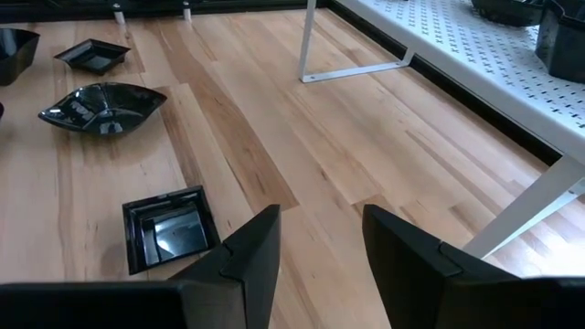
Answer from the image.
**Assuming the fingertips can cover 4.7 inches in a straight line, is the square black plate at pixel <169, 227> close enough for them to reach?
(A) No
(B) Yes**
(A) No

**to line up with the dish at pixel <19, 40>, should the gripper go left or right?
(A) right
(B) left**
(B) left

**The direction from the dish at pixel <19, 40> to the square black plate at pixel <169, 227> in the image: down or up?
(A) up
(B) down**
(B) down

